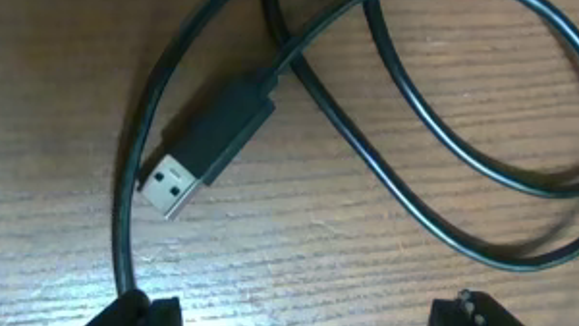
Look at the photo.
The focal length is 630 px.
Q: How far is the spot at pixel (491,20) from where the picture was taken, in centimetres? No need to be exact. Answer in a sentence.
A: The spot at pixel (491,20) has a depth from the camera of 19 cm.
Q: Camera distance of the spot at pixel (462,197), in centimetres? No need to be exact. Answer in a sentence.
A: The camera is separated from the spot at pixel (462,197) by 19 cm.
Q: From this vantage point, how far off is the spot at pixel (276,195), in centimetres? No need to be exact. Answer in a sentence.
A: The spot at pixel (276,195) lies at roughly 17 cm from the camera.
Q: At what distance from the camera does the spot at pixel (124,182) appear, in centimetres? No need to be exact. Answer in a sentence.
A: Seen from the camera, the spot at pixel (124,182) lies at a depth of 16 cm.
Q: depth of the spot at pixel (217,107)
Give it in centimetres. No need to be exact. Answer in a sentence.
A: The estimated depth of the spot at pixel (217,107) from the camera is 16 cm.
